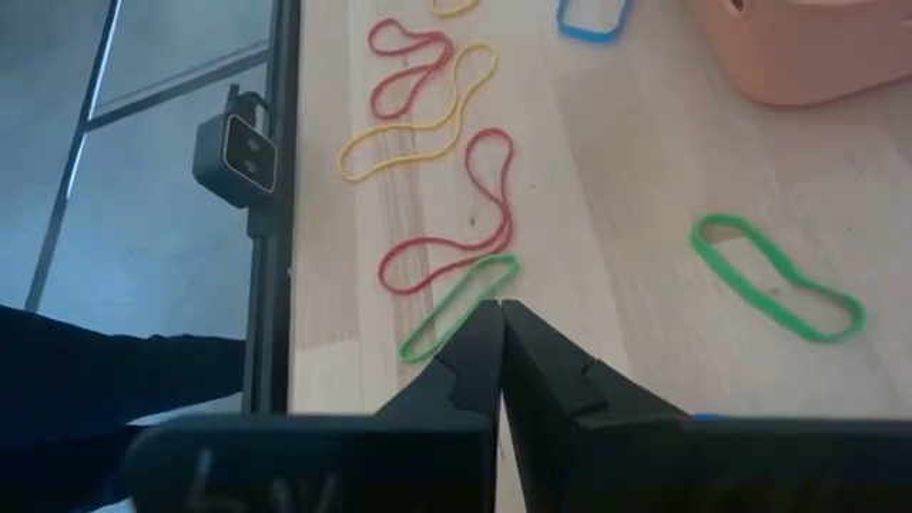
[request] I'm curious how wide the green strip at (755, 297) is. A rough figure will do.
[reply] 3 centimeters
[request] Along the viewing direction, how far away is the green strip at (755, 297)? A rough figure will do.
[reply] 21 centimeters
